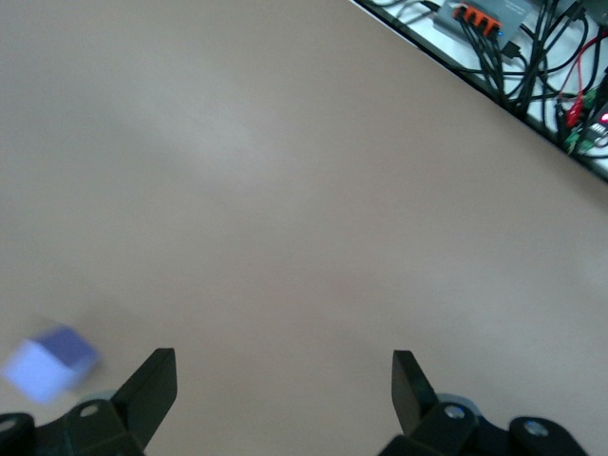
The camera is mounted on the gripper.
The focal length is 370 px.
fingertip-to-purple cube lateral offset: Left 307 millimetres
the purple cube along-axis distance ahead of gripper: 275 millimetres
